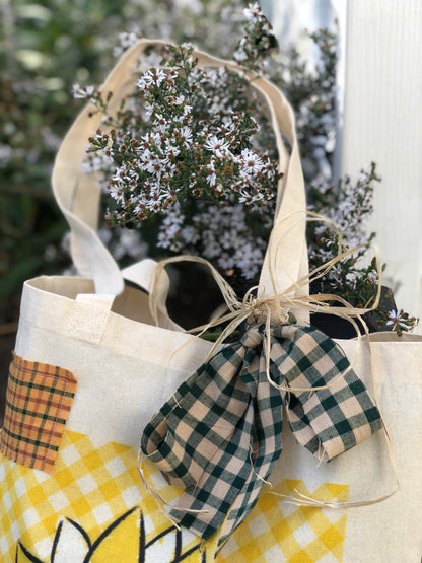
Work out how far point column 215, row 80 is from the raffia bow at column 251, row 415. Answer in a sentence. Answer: It comes to 36.3 cm.
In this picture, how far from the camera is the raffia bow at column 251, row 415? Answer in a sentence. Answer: It's roughly 70.7 cm from the lens.
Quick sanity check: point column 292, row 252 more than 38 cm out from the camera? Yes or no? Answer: Yes
